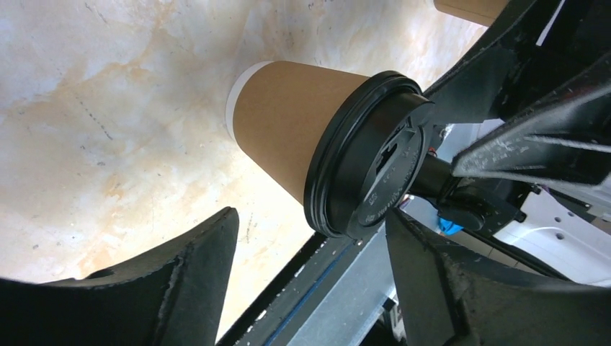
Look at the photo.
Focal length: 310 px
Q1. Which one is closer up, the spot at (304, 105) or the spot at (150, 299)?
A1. The spot at (150, 299)

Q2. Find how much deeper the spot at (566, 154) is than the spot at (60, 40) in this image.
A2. 4.5 cm

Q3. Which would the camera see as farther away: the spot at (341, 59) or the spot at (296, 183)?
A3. The spot at (341, 59)

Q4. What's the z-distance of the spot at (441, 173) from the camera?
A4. 41.6 cm

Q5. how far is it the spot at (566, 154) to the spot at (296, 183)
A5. 14.4 cm

